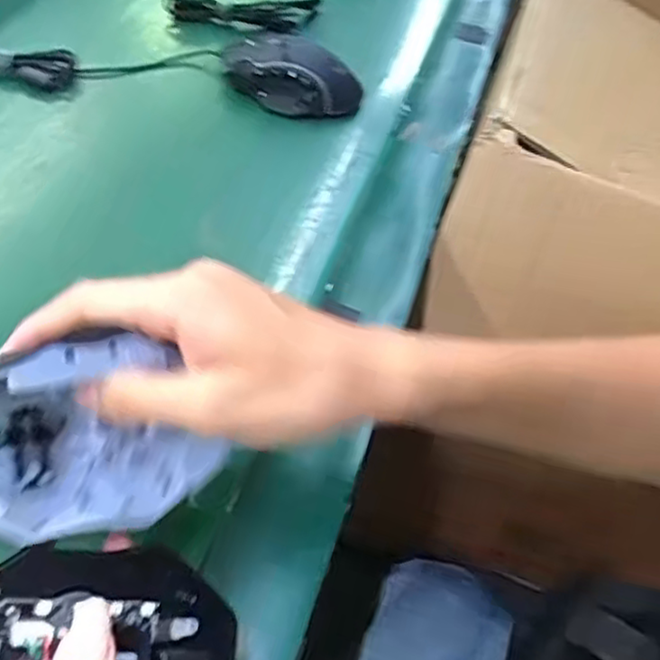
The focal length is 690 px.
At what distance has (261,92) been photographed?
52.5cm

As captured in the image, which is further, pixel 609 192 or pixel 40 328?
pixel 609 192

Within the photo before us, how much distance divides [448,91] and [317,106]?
12.9cm

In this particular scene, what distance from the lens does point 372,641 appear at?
1.625 ft

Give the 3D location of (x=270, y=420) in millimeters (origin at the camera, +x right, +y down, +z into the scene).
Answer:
(-22, 33, 260)

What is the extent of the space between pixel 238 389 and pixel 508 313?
258mm

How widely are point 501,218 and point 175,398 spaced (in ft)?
0.882

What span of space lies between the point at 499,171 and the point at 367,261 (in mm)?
100

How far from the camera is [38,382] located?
250mm

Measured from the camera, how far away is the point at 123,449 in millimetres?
292

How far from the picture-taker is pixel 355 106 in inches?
20.86

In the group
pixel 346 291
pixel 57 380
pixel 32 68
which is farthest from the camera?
pixel 32 68

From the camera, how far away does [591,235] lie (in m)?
0.444

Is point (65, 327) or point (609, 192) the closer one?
point (65, 327)

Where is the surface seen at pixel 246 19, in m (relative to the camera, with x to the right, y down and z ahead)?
(-0.074, -0.279, 0.589)

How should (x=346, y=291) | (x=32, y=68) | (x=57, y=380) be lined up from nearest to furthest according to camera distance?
(x=57, y=380) < (x=346, y=291) < (x=32, y=68)

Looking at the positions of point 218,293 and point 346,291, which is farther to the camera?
point 346,291

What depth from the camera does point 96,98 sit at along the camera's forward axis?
1.731 ft

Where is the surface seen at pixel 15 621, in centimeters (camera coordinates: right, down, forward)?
(-9.5, 8.7, 20.8)

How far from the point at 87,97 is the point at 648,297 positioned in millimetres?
432

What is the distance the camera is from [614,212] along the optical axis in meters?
0.437

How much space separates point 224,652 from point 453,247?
28.3cm

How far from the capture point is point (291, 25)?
1.967 ft
